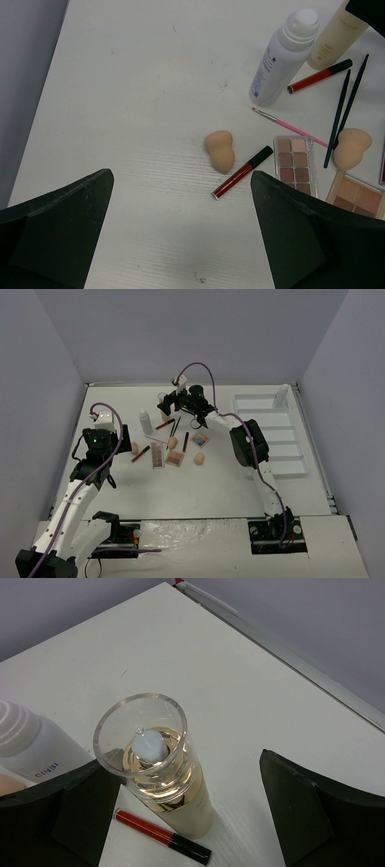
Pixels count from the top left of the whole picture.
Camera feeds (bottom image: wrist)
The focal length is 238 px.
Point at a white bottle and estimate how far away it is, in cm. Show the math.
Position in the image: (35, 752)
Opposite edges: (23, 777), (51, 720)
Size in the image = √((51 - 23)² + (777 - 720)²) = 64 px
Actual size ≈ 4.3 cm
Depth = focal length · actual size / size in the image = 238 · 4.3 / 64 = 16.0 cm
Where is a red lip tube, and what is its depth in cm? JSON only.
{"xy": [161, 837], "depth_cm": 22.2}
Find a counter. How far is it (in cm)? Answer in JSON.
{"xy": [252, 692], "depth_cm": 31.2}
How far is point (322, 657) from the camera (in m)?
0.321
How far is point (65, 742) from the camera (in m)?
0.182
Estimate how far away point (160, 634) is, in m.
0.408
